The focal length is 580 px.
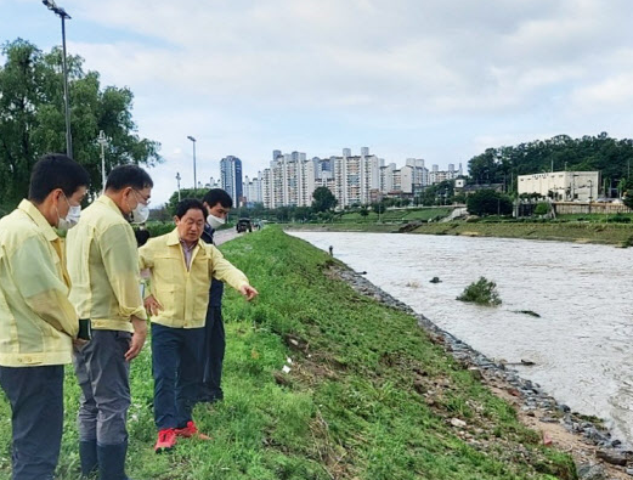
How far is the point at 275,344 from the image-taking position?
8.35 meters

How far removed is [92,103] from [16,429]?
113ft

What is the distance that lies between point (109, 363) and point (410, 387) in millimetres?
6906

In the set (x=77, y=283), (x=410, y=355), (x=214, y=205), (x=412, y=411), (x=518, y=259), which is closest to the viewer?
(x=77, y=283)

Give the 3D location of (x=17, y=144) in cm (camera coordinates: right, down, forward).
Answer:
(-1645, -527, 3150)

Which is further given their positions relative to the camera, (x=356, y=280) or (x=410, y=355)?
(x=356, y=280)

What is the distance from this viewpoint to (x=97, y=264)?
3483mm

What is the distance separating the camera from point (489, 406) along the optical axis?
9.18 meters

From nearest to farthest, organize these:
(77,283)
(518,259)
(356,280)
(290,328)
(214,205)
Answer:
(77,283), (214,205), (290,328), (356,280), (518,259)

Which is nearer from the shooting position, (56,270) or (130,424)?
(56,270)

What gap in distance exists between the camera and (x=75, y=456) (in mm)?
3881

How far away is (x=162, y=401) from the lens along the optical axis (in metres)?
4.26

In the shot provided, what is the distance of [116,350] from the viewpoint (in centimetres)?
349

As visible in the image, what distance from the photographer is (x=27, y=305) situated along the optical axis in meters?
2.74

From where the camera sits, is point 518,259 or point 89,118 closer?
point 89,118

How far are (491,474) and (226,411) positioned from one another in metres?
3.04

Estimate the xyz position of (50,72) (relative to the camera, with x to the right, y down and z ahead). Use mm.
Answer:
(-14947, -9394, 32388)

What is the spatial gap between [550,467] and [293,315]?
19.0ft

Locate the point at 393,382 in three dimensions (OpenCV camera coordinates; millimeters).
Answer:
(1237, 2302, 9255)

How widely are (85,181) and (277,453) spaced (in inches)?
99.6

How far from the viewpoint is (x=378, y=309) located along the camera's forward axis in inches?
712

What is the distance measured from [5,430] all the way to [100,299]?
1.92 metres

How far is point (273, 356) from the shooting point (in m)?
7.52
